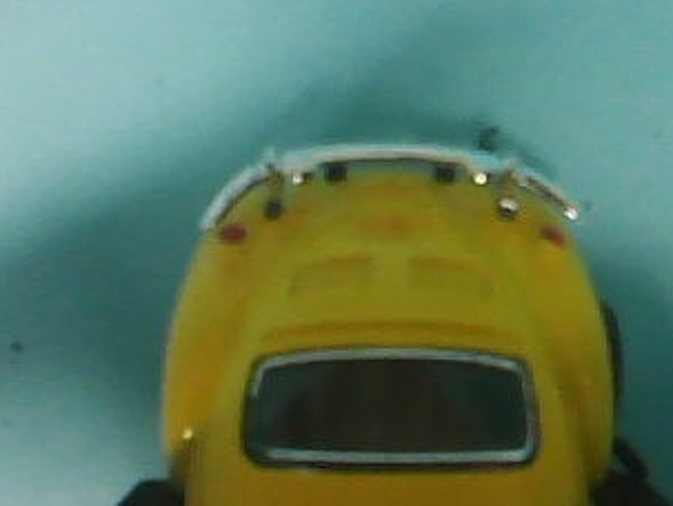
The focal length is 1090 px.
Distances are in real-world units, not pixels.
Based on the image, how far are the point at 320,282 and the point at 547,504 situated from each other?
0.03 metres

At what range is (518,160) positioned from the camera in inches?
5.01

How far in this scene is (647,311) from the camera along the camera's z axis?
0.13 metres

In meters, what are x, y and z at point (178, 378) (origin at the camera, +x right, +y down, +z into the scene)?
(-0.016, 0.013, 0.113)

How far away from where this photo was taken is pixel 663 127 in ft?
0.41

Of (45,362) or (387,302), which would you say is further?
(45,362)

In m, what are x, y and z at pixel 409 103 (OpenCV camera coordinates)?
(0.009, -0.018, 0.129)

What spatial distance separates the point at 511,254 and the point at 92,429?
5.9 centimetres

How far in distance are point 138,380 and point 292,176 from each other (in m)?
0.04

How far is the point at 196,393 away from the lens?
11.2 cm

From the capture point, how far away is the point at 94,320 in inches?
5.35

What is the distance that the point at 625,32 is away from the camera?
125 millimetres

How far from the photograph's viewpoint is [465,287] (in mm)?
106

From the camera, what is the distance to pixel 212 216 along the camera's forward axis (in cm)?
12.8

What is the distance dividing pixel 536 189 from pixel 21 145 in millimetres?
62

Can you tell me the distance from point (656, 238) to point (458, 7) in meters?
0.04

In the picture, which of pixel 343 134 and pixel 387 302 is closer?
pixel 387 302

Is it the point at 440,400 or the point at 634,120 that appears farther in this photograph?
the point at 634,120

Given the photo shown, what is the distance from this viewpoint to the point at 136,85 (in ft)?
0.43

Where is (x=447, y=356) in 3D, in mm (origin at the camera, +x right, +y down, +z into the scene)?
(10, 10, 102)
